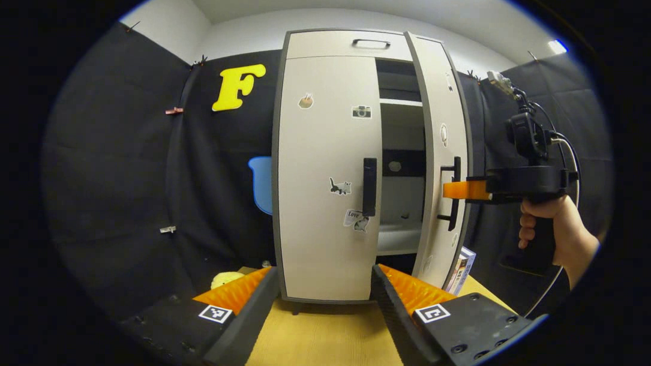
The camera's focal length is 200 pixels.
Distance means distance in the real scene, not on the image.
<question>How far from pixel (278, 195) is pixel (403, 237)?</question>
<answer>That's roughly 44.4 cm.</answer>
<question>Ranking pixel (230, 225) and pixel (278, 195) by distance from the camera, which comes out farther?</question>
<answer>I'd go with pixel (230, 225).</answer>
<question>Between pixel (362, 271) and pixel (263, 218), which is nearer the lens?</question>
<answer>Pixel (362, 271) is closer to the camera.</answer>
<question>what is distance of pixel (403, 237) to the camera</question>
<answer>I'd estimate 59.6 cm.</answer>
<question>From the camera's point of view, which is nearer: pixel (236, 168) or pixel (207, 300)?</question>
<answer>Pixel (207, 300), it seems.</answer>
